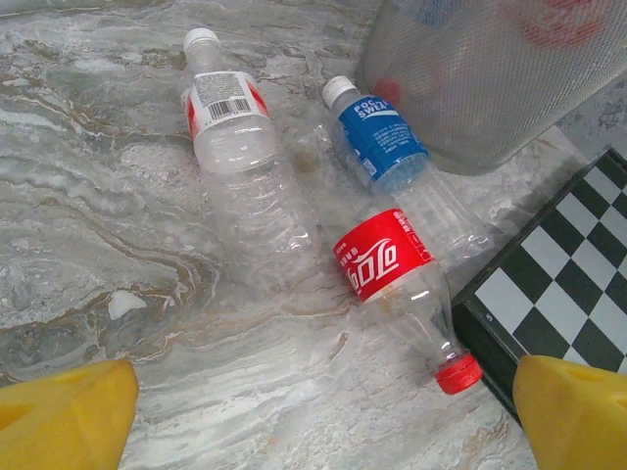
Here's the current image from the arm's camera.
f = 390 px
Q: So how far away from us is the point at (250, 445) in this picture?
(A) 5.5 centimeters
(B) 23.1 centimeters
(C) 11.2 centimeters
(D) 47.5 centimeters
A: B
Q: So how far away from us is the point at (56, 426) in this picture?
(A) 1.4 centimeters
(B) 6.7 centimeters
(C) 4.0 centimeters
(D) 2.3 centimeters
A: B
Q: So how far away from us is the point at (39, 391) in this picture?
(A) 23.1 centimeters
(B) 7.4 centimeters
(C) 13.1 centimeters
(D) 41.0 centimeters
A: B
